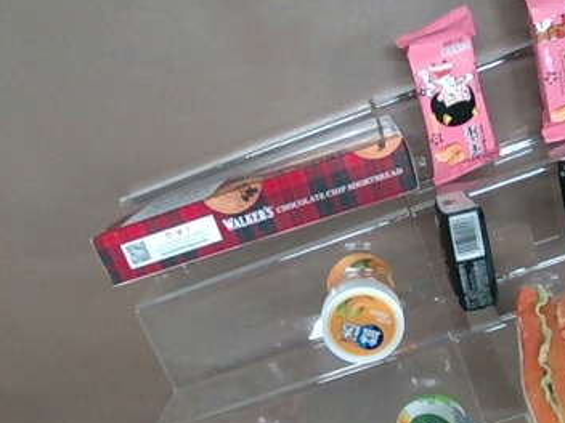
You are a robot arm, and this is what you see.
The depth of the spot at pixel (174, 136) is 560 millimeters.
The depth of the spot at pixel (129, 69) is 553 millimeters.
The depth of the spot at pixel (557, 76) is 447 millimeters.
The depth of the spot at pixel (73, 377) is 621 millimeters.
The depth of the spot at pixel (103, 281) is 596 millimeters.
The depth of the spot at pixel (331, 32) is 527 millimeters.
